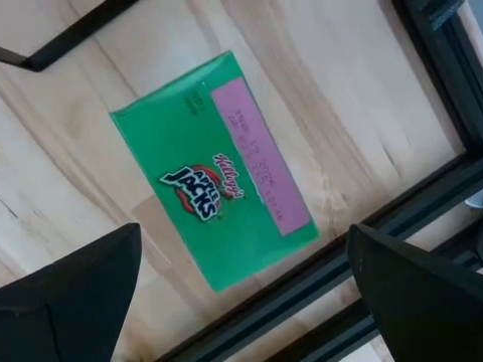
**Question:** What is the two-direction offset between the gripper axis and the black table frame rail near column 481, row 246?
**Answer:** right 18.3 cm, then down 6.9 cm

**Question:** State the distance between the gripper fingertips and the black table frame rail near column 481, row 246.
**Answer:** 22.3 cm

